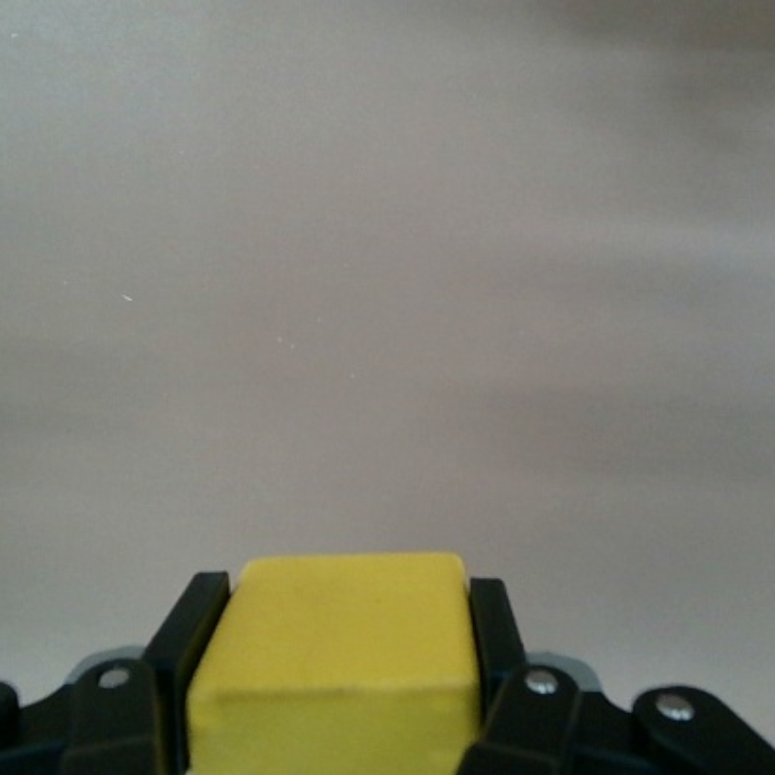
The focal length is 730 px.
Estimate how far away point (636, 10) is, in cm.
42.4
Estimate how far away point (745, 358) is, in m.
0.495
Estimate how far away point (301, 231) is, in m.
0.459
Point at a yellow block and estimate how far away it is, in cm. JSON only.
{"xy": [337, 658], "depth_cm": 12.5}
